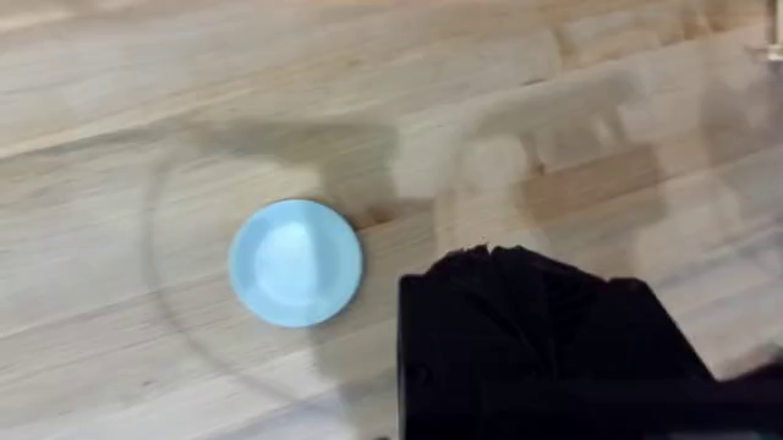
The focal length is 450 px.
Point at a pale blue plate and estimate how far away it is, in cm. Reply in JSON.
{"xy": [295, 262], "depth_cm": 40.2}
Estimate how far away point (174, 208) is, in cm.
38.2
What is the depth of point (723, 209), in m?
0.494
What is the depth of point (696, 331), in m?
0.499
